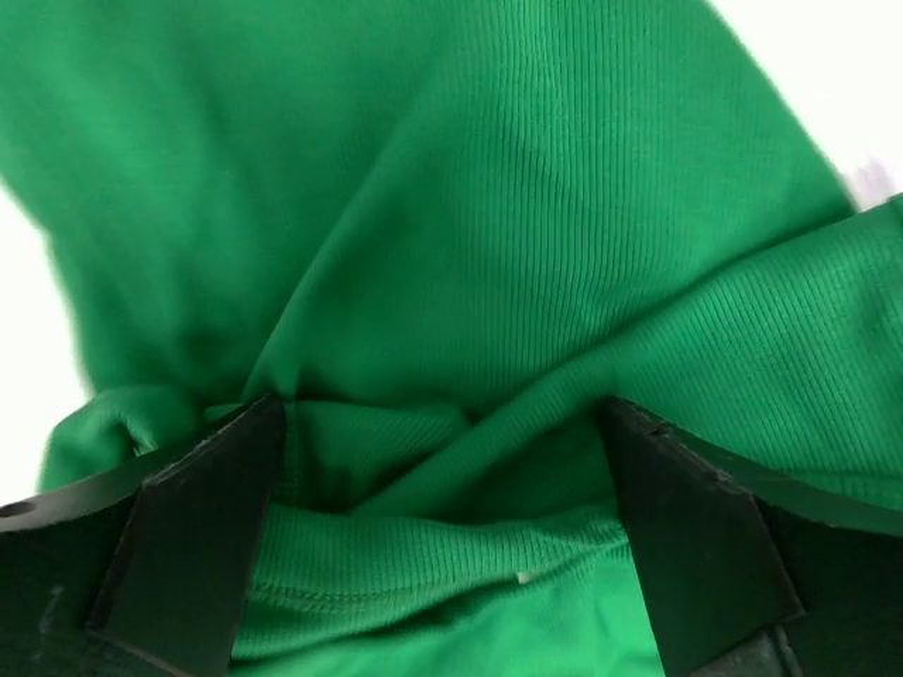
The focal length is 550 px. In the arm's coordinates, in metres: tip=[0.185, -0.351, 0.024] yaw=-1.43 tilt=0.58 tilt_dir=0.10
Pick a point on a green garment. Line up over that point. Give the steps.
Green garment: at (449, 222)
Spot straight below the gripper: (446, 414)
Error right in the picture ≈ 0.000 m
Error up in the picture ≈ 0.051 m
Picture right, in the arm's axes = (cos(yaw), sin(yaw)) = (cos(-1.43), sin(-1.43)) = (0.140, -0.990)
Picture up, in the arm's axes = (-sin(yaw), cos(yaw)) = (0.990, 0.140)
Move = error right * picture right + error up * picture up = 0.000 * (0.140, -0.990) + 0.051 * (0.990, 0.140) = (0.050, 0.007) m
Goal = tip + move = (0.185, -0.351) + (0.050, 0.007) = (0.235, -0.344) m
Length of the move = sqrt(0.050^2 + 0.007^2) = 0.050 m
Already lined up (within 0.02 m)? 0.050 >= 0.02, so no
